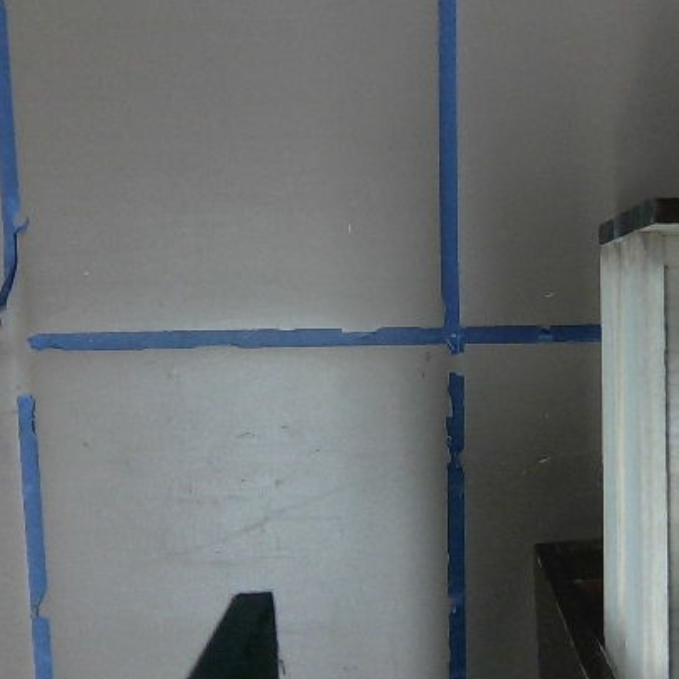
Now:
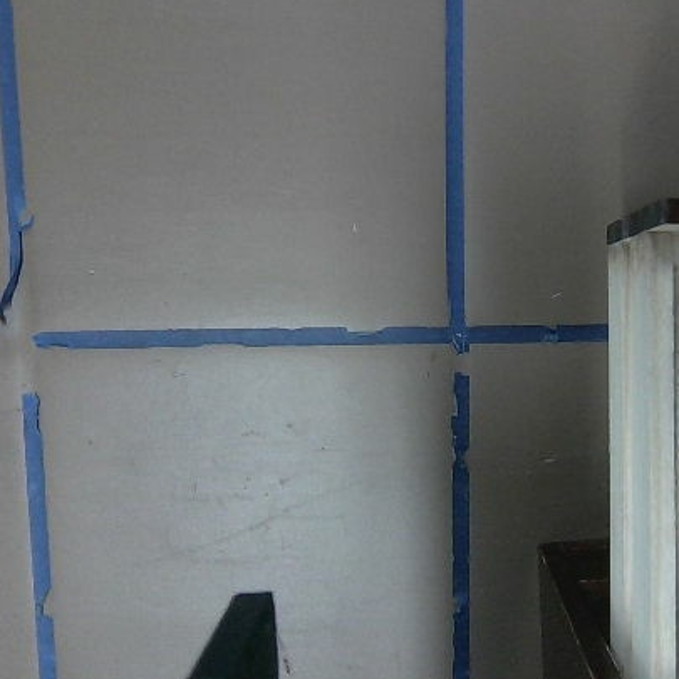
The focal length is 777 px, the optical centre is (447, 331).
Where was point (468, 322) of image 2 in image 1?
[463, 323]
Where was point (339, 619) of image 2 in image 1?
[335, 620]
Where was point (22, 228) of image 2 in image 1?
[17, 230]
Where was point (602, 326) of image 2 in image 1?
[596, 326]
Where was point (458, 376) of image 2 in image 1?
[453, 377]
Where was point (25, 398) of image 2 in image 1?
[21, 400]
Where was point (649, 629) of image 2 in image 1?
[642, 628]
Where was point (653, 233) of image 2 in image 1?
[643, 233]
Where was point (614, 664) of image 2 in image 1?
[608, 664]
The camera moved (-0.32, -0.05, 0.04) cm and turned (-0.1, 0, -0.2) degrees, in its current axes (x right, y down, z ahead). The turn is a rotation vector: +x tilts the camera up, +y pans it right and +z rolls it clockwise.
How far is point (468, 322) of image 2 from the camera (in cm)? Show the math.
In image 1: (463, 323)
Lens distortion: small
Corrected for the turn = (463, 323) rotated by (0.1, 0, 0.2) degrees = (463, 322)
Disparity in x = 463 - 468 = -5 px, too small to triangulate
Depth by eye: about 44.4 cm
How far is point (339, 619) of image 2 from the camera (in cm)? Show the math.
In image 1: (335, 620)
Lens distortion: small
Corrected for the turn = (335, 620) rotated by (0.1, 0, 0.2) degrees = (334, 618)
Disparity in x = 334 - 339 = -5 px, too small to triangulate
Depth by eye: about 45.9 cm
